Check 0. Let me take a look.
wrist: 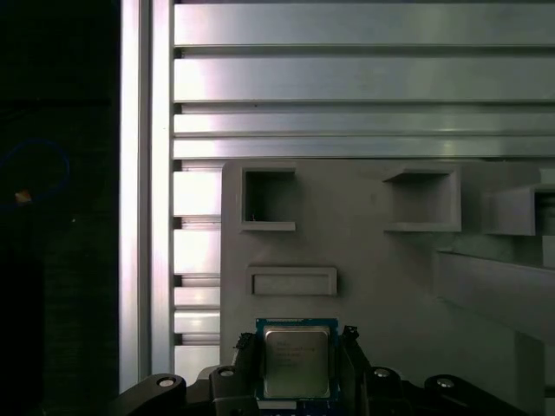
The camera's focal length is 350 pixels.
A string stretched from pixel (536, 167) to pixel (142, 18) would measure 29.7 centimeters.
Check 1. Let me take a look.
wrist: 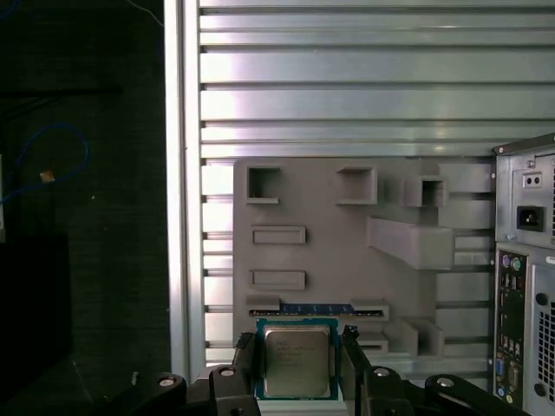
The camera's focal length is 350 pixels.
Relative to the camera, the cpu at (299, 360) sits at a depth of 15.7 centimeters.
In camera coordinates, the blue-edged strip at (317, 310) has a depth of 36.1 centimeters.
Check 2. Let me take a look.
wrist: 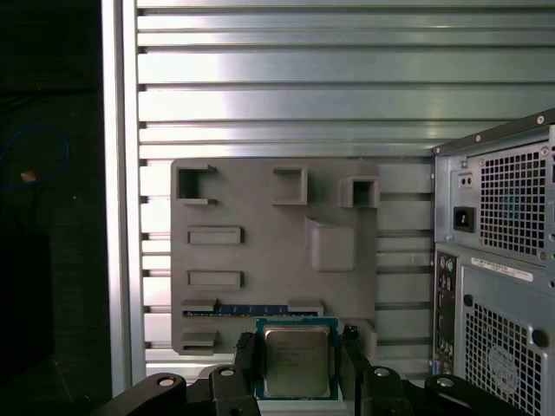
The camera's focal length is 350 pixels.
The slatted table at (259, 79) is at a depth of 36.6 centimeters.
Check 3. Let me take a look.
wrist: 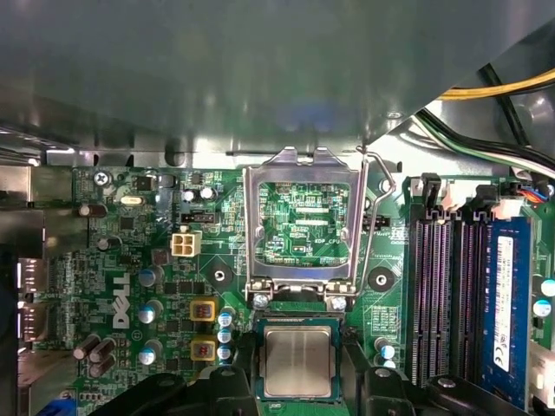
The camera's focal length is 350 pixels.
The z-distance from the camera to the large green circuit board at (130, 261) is 16.0 centimeters.
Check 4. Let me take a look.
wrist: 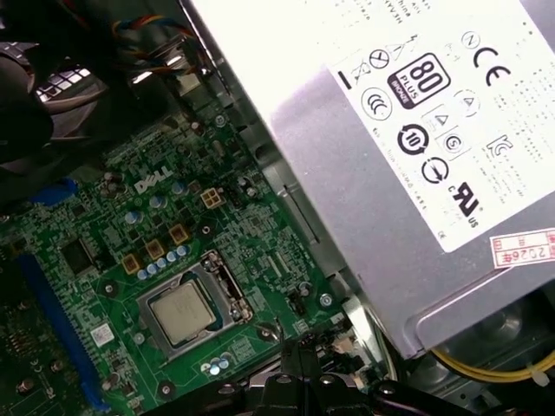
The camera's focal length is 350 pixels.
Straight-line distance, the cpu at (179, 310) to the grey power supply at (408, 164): 18.1 centimeters.
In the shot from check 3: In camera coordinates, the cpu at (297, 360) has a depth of 15.3 centimeters.
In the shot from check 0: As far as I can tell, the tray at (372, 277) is 23.0 centimeters from the camera.
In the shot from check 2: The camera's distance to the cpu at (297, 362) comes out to 15.2 centimeters.
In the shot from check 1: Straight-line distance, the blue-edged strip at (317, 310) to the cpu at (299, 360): 20.9 centimeters.
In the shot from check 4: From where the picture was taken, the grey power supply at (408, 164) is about 7.5 centimeters away.
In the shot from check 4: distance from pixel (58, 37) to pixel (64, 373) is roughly 18.8 centimeters
